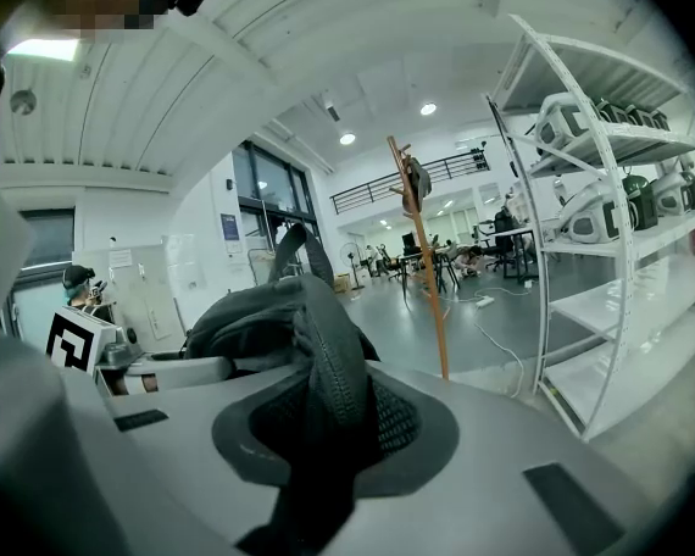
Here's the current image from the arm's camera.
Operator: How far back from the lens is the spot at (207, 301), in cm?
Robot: Its depth is about 199.4 cm.
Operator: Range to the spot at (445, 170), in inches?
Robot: About 204.6 in from the camera.
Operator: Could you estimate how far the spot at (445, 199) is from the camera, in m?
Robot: Approximately 5.518 m.
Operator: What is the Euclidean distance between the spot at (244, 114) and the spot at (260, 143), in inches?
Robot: Looks like 139.1 in.
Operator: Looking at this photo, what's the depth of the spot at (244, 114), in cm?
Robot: 110.1 cm.
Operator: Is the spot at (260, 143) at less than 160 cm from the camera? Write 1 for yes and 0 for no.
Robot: 0
